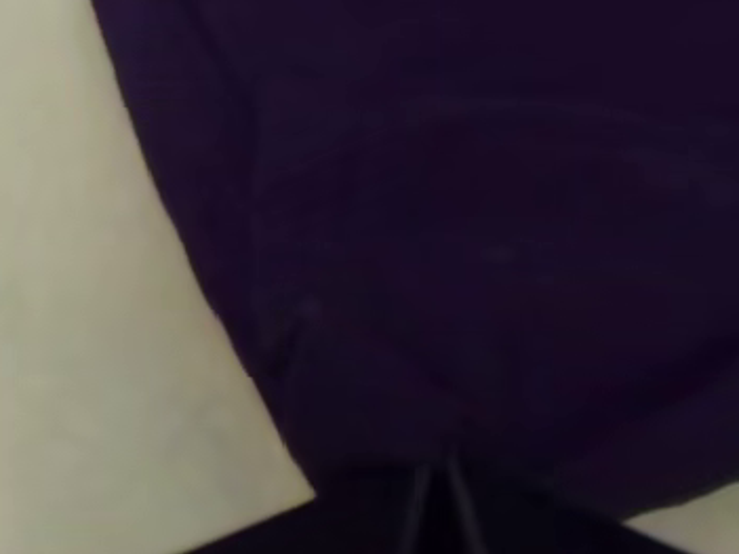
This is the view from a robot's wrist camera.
[request] What depth does the camera see pixel [110, 359] at?
[reply] Depth: 0.224 m.
[request] What's the range from the camera to the shirt seen at [573, 106]?
[reply] 0.238 m from the camera.
[request] What's the distance to pixel [66, 502] from the camera position?
[reply] Estimated at 0.218 m.
[request] distance from camera to pixel [62, 384]?
[reply] The depth is 0.221 m.
[request] Please verify whether the lens is less than 0.4 m from pixel [55, 443].
[reply] Yes
